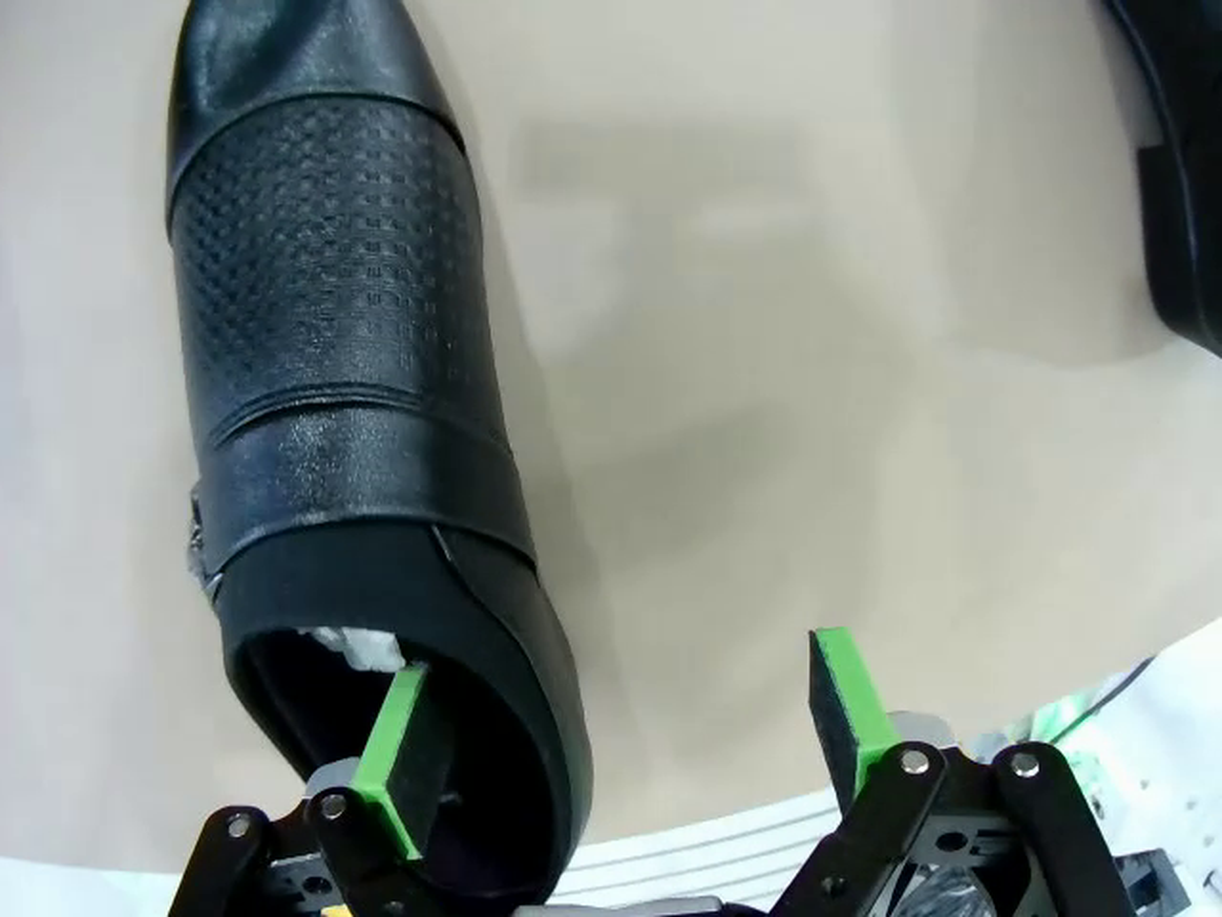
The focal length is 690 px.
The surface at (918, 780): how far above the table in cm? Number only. 13.2
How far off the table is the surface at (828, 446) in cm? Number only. 0.0
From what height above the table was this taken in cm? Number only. 19.5
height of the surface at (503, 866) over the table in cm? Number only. 8.7
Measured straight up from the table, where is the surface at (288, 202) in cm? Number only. 5.2
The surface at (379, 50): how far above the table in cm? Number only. 3.5
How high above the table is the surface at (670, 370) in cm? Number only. 0.0
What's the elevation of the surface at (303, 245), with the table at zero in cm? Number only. 5.6
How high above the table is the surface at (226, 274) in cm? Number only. 5.5
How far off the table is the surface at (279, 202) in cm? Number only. 5.2
